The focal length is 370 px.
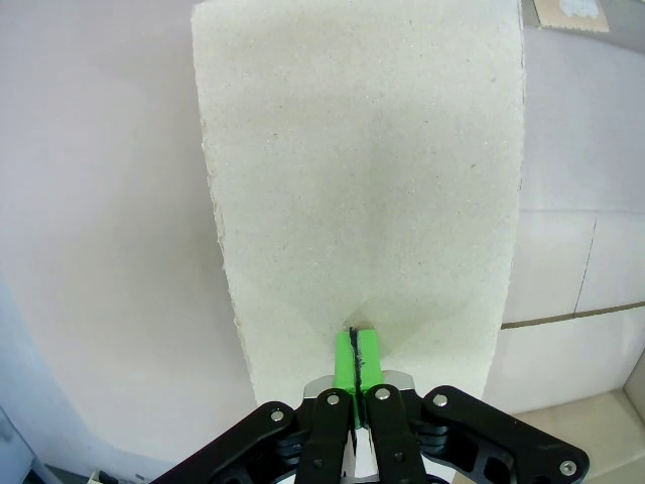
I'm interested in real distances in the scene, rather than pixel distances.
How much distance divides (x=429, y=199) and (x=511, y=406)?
0.30 m

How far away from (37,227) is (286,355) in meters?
0.29

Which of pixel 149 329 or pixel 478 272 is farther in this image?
pixel 149 329

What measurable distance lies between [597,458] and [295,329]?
0.34 metres

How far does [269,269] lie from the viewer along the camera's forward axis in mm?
145

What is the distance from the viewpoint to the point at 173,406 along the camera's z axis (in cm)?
35.0

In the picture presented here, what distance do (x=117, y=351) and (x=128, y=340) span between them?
1.11 inches

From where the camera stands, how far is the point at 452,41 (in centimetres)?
10.3

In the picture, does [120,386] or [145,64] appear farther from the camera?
[120,386]

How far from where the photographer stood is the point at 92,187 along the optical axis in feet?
0.83

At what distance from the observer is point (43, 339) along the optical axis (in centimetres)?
34.0

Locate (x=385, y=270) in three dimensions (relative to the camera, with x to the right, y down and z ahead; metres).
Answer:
(0.026, 0.010, 0.140)

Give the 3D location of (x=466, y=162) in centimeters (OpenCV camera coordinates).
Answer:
(5.2, -2.9, 12.0)

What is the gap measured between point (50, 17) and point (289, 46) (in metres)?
0.26

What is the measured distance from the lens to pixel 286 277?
0.477 ft

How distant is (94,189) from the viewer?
254 mm

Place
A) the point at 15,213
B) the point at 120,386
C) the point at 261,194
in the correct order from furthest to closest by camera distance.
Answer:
the point at 120,386 > the point at 15,213 > the point at 261,194

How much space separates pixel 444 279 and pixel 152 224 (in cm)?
21.9

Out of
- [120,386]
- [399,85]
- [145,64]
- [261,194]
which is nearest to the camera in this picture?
[399,85]

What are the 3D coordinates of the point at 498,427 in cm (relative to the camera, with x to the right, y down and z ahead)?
(4.7, 4.8, 8.0)

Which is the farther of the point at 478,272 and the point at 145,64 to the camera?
the point at 145,64

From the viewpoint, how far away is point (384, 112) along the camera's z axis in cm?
11.6

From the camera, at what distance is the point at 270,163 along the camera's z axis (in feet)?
0.42
